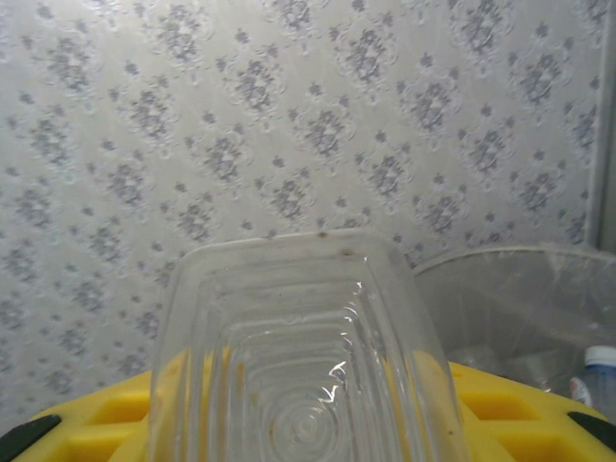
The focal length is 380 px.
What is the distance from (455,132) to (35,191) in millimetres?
479

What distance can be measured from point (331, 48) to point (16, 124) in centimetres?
34.0

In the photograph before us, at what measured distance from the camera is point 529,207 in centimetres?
45.4

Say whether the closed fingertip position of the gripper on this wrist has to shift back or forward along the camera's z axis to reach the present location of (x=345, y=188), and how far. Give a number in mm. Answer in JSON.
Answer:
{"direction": "forward", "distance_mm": 342}

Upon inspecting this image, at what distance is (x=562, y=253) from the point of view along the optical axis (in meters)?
0.362

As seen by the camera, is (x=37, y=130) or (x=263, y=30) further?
(x=37, y=130)

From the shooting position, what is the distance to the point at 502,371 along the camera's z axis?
40.7 centimetres

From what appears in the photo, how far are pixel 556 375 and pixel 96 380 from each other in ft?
1.969

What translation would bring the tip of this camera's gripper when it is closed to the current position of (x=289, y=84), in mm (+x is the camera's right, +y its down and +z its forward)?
(-22, -187, 292)

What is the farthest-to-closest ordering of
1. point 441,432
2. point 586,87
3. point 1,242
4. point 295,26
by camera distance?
point 1,242 → point 586,87 → point 295,26 → point 441,432

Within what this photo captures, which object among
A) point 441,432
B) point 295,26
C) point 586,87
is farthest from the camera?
point 586,87

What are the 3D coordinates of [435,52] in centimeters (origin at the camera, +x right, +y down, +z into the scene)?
(12.7, -18.1, 37.6)

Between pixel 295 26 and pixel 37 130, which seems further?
pixel 37 130

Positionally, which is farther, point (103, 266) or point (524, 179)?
point (103, 266)

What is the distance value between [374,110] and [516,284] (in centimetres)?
23.8

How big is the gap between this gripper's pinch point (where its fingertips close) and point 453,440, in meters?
0.039

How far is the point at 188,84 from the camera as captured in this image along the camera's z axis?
1.255 feet

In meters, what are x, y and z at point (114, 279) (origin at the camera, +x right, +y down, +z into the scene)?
(-0.250, 0.062, 0.479)

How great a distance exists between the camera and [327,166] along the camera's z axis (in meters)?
0.424

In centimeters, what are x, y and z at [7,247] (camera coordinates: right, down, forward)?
(-36.9, 2.0, 45.4)

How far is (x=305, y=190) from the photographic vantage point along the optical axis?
0.435m

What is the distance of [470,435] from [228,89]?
0.389m

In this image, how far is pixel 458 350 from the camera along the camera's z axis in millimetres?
417

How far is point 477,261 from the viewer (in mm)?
400

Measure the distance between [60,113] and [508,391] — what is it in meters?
0.465

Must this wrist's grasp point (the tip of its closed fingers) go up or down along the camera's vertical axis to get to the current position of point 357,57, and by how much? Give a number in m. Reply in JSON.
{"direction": "up", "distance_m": 0.210}

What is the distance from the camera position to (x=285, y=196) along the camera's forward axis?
0.438 meters
